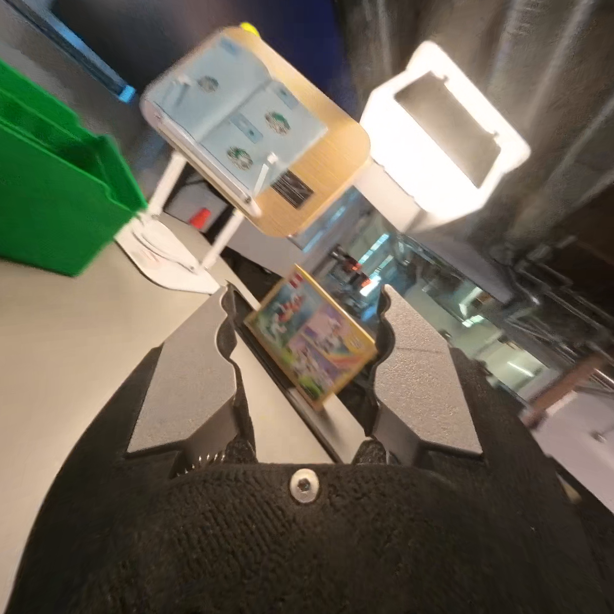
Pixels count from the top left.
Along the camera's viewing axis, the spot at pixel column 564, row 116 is 2.128m out.
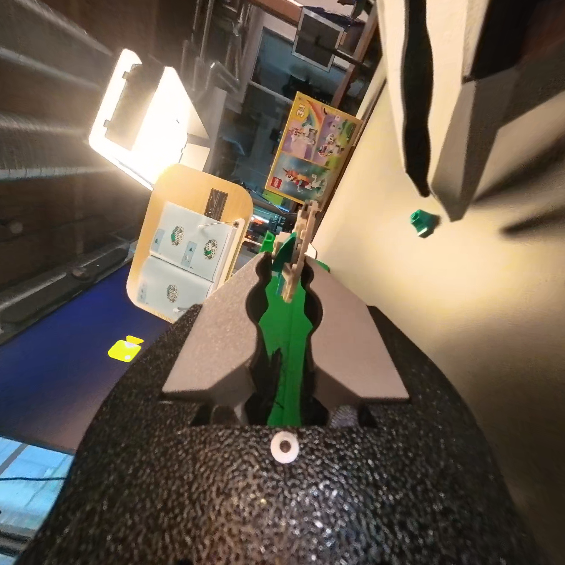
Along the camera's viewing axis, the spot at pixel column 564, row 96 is 0.105m out.
